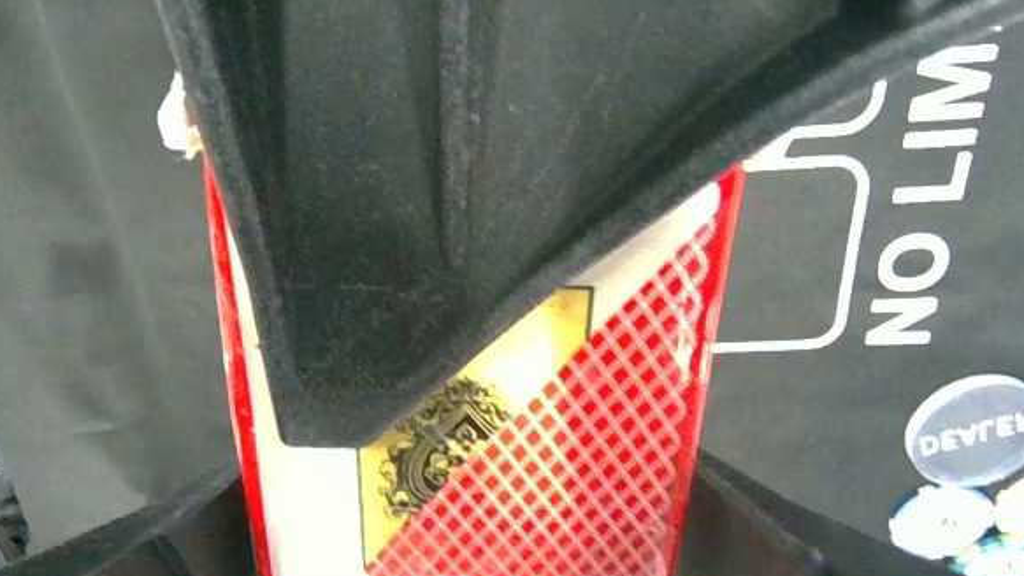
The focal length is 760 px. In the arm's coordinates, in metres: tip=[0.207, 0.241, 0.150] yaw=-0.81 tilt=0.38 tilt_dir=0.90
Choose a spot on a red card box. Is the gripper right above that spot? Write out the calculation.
Red card box: at (510, 525)
Where the gripper would land: (472, 454)
Offset right in the image ≈ 0.008 m
Offset up in the image ≈ 0.012 m, ignoring height (the point only appears below the landing spot because of the viewpoint)
Image right, in the arm's axes = (cos(yaw), sin(yaw)) = (cos(-0.81), sin(-0.81)) = (0.689, -0.724)
Image up, in the arm's axes = (-sin(yaw), cos(yaw)) = (0.724, 0.689)
Move = offset right × image right + offset up × image up = 0.008 × (0.689, -0.724) + 0.012 × (0.724, 0.689) = (0.014, 0.002) m
New position = tip + move = (0.207, 0.241) + (0.014, 0.002) = (0.221, 0.243) m
Distance to move = √(0.014² + 0.002²) = 0.014 m
Lined up (within 0.02 m)? 0.014 < 0.02, so yes
